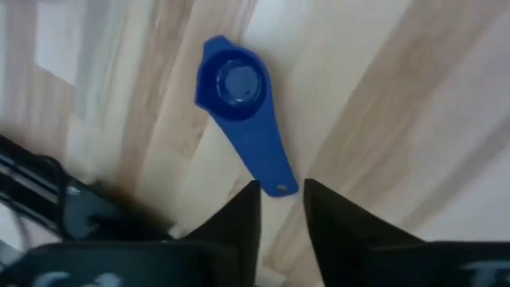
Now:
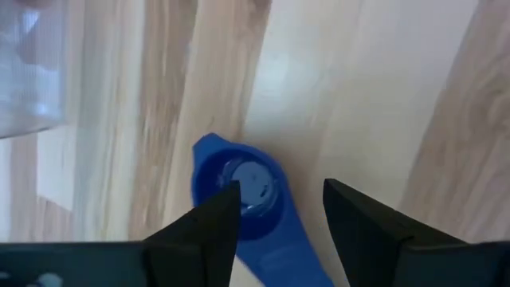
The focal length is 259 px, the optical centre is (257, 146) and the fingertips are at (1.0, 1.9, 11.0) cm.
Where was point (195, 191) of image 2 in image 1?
[200, 79]
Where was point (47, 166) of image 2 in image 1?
[49, 39]
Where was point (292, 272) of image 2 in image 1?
[258, 147]
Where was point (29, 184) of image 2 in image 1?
[28, 53]
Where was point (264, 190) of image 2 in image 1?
[251, 89]
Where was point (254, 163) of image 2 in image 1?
[247, 67]
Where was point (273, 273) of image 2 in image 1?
[244, 146]
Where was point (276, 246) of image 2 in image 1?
[251, 129]
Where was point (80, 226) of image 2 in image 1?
[82, 99]
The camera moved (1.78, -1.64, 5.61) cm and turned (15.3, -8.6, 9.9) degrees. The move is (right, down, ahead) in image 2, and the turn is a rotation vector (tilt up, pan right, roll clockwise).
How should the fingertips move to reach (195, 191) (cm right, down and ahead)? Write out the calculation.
Same point in image 1: (200, 79)
Lens distortion: small
Without the rotation = (200, 79) rotated by (-15.3, 8.6, -9.9) degrees = (237, 157)
Parallax in x = 237 − 195 = 42 px
Pixels from centre = 237 − 257 = -20 px
Depth = (focal length × move right − pixels from centre × move ahead) / parallax = (259 × 1.78 − (-20) × 5.61) / 42 = (461.02 − (-112.2)) / 42 = 573.22 / 42 = 13.6 cm
Right of the camera = (x − centre x) × depth / focal length = (195 − 257) × 13.6 / 259 = -3.3 cm
Down from the camera = (y − centre y) × depth / focal length = (191 − 146) × 13.6 / 259 = 2.4 cm
From the fingertips = (right, down, depth) − fingertips = (-3.3, 2.4, 13.6) − (1.0, 1.9, 11.0) = (-4.3, 0.5, 2.6) cm
Would closing now pinch that exact spot? no
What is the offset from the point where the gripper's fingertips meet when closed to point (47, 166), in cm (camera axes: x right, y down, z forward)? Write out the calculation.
Same point in image 1: (49, 39)
Lens distortion: small
Without the rotation = (49, 39) rotated by (-15.3, 8.6, -9.9) degrees = (107, 148)
Parallax in x = 107 − 47 = 60 px
Pixels from centre = 107 − 257 = -150 px
Depth = (focal length × move right − pixels from centre × move ahead) / parallax = (259 × 1.78 − (-150) × 5.61) / 60 = (461.02 − (-841.5)) / 60 = 1302.52 / 60 = 21.7 cm
Right of the camera ≈ -17.9 cm
Down from the camera ≈ 1.7 cm
From the fingertips = (right, down, depth) − fingertips = (-17.9, 1.7, 21.7) − (1.0, 1.9, 11.0) = (-18.9, -0.2, 10.7) cm
Would closing now pinch that exact spot? no
